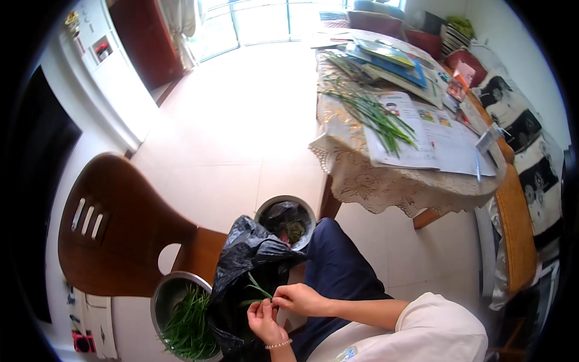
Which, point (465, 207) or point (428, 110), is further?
point (428, 110)

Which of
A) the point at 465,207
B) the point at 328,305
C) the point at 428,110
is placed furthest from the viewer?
the point at 428,110

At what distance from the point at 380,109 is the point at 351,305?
45.7 centimetres

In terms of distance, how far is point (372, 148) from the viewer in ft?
1.177

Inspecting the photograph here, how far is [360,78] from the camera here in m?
0.455

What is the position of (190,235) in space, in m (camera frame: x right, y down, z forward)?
(-0.399, 0.170, 0.631)

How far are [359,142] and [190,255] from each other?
2.235 ft

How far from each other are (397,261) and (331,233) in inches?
25.02

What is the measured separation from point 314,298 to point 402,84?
2.042ft

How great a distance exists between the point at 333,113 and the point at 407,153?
0.199 m

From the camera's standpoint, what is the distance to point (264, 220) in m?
0.853

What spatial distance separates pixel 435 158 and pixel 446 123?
0.200 m

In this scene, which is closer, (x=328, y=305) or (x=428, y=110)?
(x=328, y=305)

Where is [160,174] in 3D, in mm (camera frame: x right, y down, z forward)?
(-1257, -166, 1439)

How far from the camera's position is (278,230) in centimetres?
101.4

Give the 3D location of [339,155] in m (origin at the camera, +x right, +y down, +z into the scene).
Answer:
(0.105, -0.084, 0.411)

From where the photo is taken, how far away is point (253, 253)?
428mm

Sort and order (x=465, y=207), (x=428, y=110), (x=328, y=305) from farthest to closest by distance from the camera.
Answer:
(x=428, y=110)
(x=465, y=207)
(x=328, y=305)

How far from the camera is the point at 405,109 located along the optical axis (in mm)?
399

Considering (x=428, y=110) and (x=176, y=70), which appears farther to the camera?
(x=176, y=70)

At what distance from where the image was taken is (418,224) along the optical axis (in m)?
0.919

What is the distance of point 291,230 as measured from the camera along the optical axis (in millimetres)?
953

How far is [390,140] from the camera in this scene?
364 millimetres
